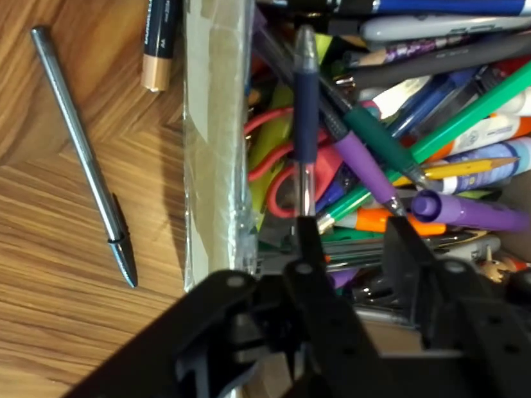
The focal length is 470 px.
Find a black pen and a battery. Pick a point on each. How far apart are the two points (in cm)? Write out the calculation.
Black pen: at (79, 146), depth ≈ 24.0 cm
Battery: at (161, 38), depth ≈ 22.4 cm
Gap across the image ≈ 6.7 cm
Depth gap = 24.0 − 22.4 = 1.6 cm
Distance = √(gap across the image² + depth gap²) = √(6.7² + 1.6²) = 6.9 cm
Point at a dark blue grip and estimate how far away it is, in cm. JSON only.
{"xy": [307, 108], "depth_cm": 19.0}
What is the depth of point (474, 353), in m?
0.090
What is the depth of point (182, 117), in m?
0.256
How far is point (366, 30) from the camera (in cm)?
20.5
